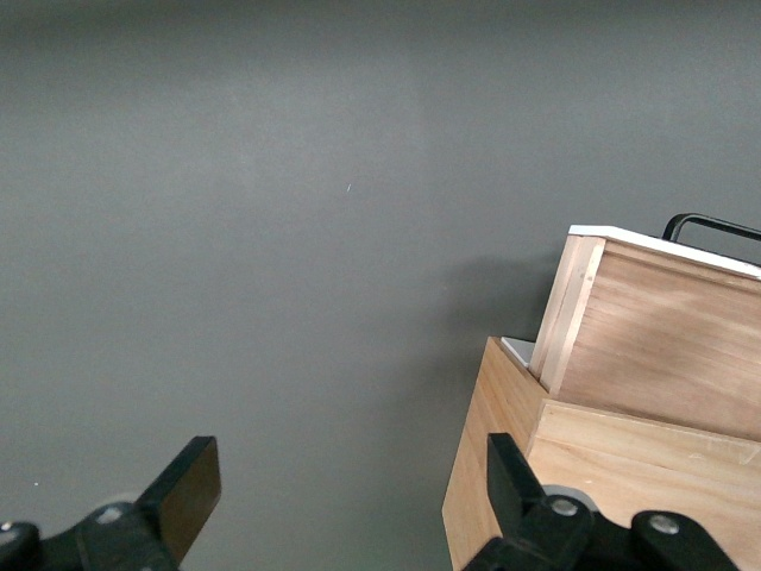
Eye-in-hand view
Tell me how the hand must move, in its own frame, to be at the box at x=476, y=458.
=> 0.116 metres to the right, 0.164 metres down and 0.355 metres forward
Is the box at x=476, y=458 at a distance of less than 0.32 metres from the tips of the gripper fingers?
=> no
